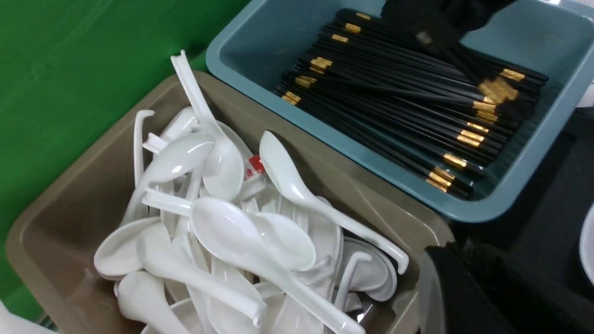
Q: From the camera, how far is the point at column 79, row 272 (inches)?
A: Depth: 14.5 inches.
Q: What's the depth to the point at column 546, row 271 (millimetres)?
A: Somewhere near 351 millimetres.
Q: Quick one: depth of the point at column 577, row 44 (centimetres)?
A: Around 36.9 centimetres.
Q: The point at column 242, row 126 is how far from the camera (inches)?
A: Roughly 16.0 inches from the viewpoint.
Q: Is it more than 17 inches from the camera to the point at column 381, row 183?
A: Nope.
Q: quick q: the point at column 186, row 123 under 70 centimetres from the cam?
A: Yep.
